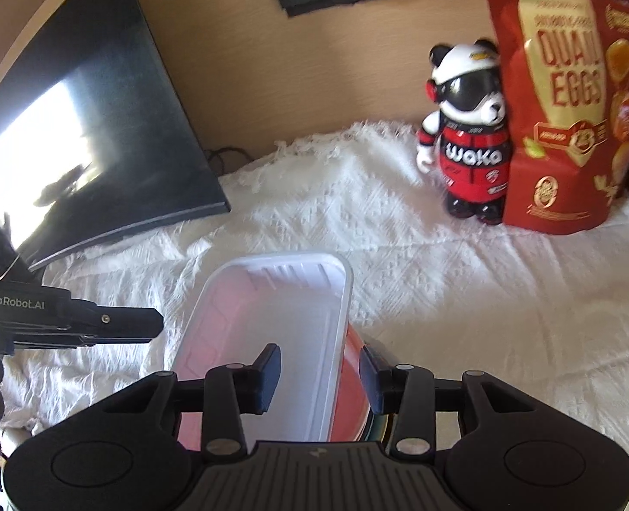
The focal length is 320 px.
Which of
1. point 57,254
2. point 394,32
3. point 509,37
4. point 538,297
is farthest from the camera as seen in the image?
point 57,254

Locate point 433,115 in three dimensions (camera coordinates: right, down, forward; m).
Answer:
(0.140, -0.168, 0.341)

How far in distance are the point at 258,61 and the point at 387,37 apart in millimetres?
182

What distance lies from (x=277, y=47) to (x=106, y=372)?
0.539m

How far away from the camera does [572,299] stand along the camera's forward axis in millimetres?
285

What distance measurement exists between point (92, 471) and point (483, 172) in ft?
1.297

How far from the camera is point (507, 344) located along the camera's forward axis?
0.286 m

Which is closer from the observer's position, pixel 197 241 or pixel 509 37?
pixel 509 37

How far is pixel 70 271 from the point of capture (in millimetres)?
582

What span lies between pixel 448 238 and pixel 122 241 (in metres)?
0.547

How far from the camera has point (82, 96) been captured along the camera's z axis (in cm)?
33.7

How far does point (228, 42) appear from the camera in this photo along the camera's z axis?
37.7cm

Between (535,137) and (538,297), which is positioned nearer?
(535,137)

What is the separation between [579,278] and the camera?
0.296 metres

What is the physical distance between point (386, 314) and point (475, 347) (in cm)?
10.9

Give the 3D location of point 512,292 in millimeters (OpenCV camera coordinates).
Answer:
(228, 39, 321)

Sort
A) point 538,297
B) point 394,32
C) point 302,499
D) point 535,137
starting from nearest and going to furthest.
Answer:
point 302,499, point 535,137, point 538,297, point 394,32

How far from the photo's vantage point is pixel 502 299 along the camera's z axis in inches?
12.59

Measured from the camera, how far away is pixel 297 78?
414mm

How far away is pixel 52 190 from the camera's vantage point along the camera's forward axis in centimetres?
46.7

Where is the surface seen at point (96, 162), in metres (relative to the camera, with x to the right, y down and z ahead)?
(-0.348, -0.155, 0.416)

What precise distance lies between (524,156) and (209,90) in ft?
1.484

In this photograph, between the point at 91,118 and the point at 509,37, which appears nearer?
the point at 509,37
